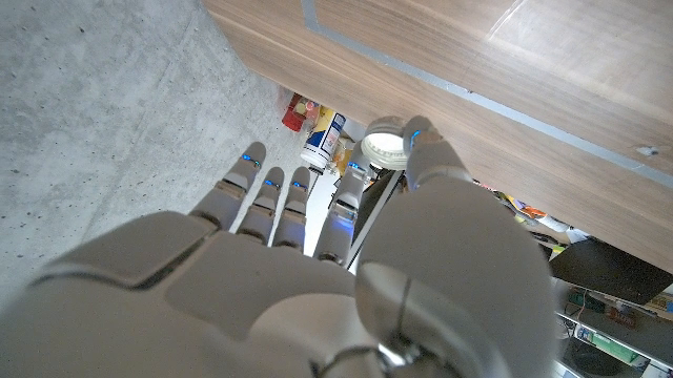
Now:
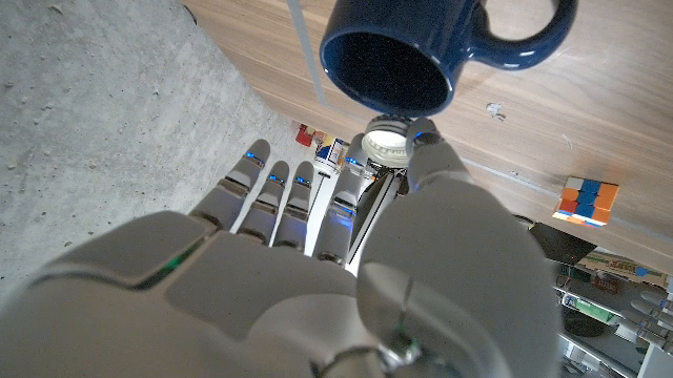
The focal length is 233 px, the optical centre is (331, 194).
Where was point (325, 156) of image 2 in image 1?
[317, 144]
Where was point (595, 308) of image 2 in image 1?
[616, 345]
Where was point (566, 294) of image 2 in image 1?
[579, 325]
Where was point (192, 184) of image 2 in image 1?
[92, 145]
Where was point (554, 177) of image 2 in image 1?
out of view
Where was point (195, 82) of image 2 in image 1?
out of view
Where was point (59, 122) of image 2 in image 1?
out of view
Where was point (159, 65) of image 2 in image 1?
out of view
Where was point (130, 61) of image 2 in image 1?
out of view
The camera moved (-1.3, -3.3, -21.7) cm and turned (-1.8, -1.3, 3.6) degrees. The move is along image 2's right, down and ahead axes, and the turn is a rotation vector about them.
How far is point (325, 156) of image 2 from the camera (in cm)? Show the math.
Same point in image 1: (317, 144)
Lens distortion: small
Without the rotation = (317, 144) rotated by (1.8, 1.3, -3.6) degrees = (319, 137)
Disparity in y = 137 - 156 = -19 px
Pixels from centre = 137 - 194 = -57 px
Depth = (focal length * move down - pixels from centre * move ahead) / disparity = (233 * (-3.3) - (-57) * (-21.7)) / (-19) = (-768.9 - 1236.9) / (-19) = -2005.8 / (-19) = 105.6 cm
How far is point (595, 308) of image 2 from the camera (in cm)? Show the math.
Same point in image 1: (616, 345)
Lens distortion: small, but non-square pixels can throw off triangulation
Depth by eye ~ 166.9 cm
